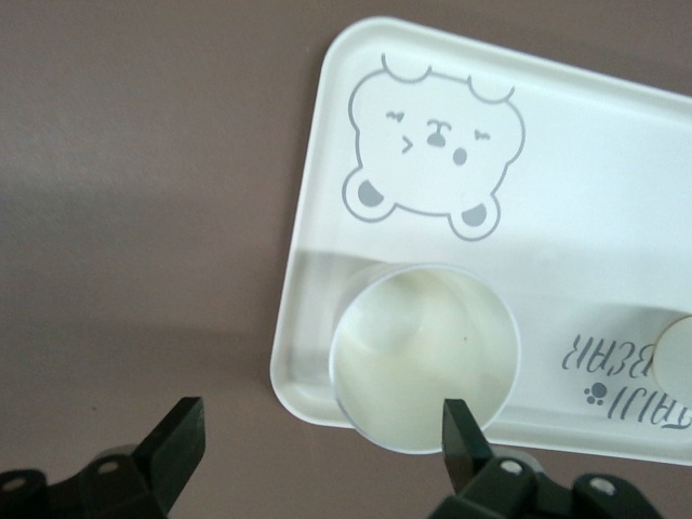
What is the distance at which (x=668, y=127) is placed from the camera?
25.1 cm

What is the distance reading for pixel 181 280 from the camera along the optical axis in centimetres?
22.9

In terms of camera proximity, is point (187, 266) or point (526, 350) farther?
point (526, 350)

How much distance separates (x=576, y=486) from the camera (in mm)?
96

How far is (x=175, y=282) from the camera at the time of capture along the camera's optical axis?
22.9cm

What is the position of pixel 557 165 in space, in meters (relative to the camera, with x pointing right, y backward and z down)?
(0.122, -0.245, -0.058)

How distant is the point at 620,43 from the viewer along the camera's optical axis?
244 mm

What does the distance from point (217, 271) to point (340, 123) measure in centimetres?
10.5

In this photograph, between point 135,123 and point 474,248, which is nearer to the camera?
point 135,123

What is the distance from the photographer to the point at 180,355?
23.4 centimetres

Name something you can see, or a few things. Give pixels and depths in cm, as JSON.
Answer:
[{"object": "tray", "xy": [606, 194], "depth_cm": 25.1}, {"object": "cup", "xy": [425, 355], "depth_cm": 23.5}]

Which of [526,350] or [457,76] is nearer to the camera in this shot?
[457,76]

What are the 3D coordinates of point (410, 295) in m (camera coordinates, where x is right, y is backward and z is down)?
(0.035, -0.240, 0.018)

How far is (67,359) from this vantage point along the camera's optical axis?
0.745ft

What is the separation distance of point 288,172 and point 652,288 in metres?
0.237

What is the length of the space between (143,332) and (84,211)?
71 millimetres

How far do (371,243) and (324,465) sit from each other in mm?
138

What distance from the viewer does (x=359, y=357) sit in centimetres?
23.4
